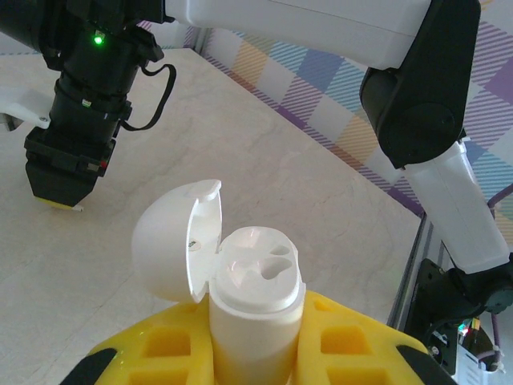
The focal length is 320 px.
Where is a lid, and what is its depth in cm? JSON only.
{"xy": [177, 233], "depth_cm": 6.5}
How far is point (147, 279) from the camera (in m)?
0.067
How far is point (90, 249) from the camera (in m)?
0.330
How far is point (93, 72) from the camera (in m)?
0.258
